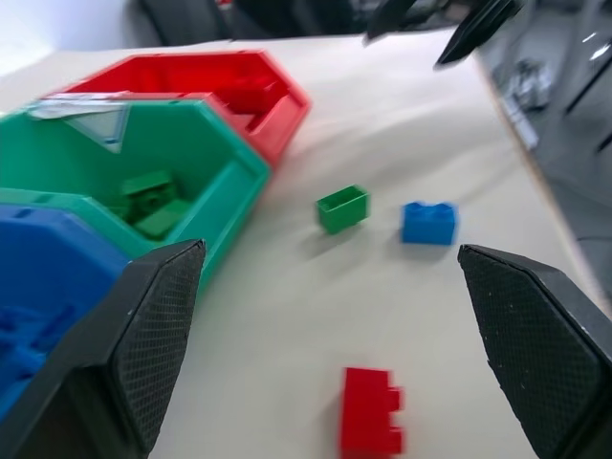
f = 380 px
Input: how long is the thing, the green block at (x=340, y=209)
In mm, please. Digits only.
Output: 37
